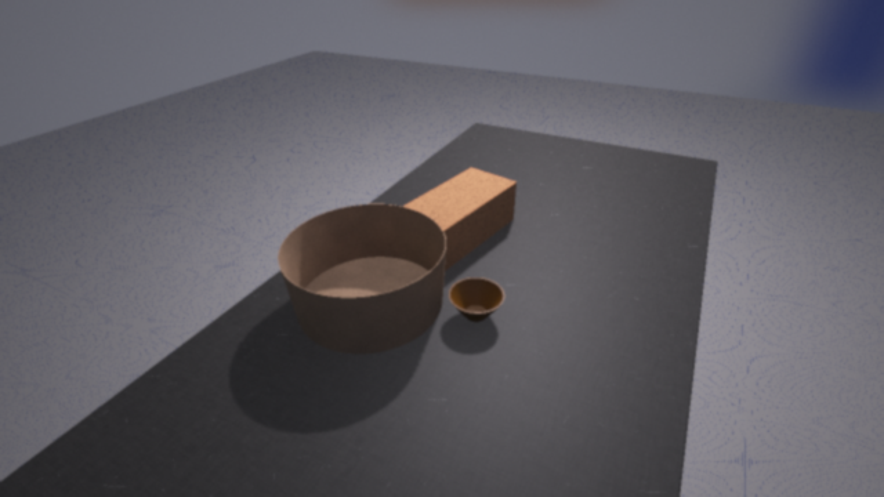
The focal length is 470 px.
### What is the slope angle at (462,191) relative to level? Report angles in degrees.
approximately 0°

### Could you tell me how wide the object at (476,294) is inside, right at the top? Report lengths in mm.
approximately 80 mm

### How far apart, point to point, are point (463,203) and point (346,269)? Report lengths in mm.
approximately 241 mm

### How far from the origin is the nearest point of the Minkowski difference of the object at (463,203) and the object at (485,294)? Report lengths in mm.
approximately 78 mm

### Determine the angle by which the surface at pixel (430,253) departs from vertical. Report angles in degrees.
approximately 4°

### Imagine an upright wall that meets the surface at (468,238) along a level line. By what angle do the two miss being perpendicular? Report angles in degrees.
approximately 90°

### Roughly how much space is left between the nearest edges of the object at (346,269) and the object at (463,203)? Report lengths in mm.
approximately 9 mm

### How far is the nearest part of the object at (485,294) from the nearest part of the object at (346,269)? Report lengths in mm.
approximately 11 mm

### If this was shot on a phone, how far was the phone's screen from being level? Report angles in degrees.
approximately 56°

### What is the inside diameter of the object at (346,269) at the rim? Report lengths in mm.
approximately 246 mm

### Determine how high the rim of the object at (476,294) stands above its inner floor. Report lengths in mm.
approximately 38 mm

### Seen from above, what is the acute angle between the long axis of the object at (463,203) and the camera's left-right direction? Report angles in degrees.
approximately 51°

